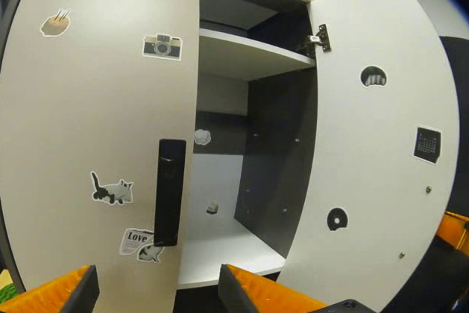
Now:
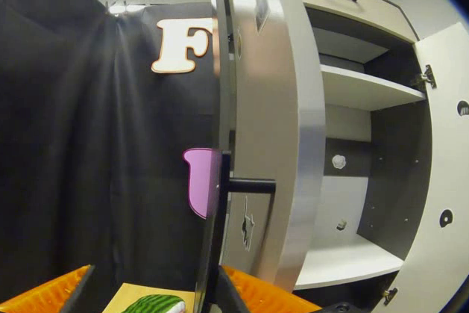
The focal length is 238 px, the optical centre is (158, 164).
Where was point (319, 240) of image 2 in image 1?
[190, 226]
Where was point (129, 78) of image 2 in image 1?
out of view
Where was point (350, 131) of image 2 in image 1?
[224, 104]
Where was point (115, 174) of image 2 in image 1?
out of view
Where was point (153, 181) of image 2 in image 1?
hidden
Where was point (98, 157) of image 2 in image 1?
out of view
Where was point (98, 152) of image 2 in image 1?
out of view
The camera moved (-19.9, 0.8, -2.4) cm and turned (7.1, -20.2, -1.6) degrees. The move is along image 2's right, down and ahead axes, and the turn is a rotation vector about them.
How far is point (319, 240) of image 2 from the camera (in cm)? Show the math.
Same point in image 1: (190, 226)
Lens distortion: too large to triangulate
Estimated depth: about 54.3 cm
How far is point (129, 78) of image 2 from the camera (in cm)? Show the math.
Same point in image 1: out of view, so can't triangulate
Estimated depth: about 83.5 cm
